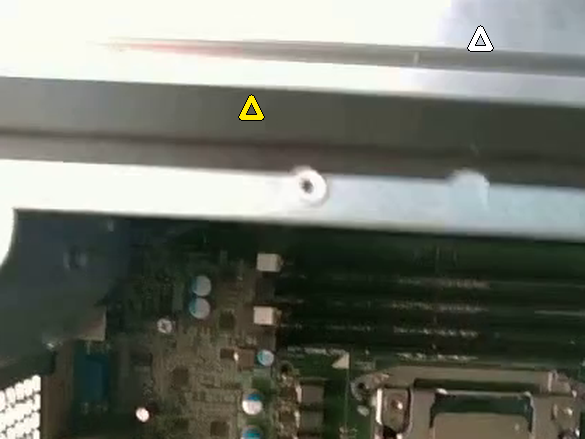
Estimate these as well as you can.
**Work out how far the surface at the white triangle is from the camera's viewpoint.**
~260 millimeters

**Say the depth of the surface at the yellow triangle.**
~79 millimeters

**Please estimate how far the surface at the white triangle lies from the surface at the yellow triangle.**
~214 millimeters

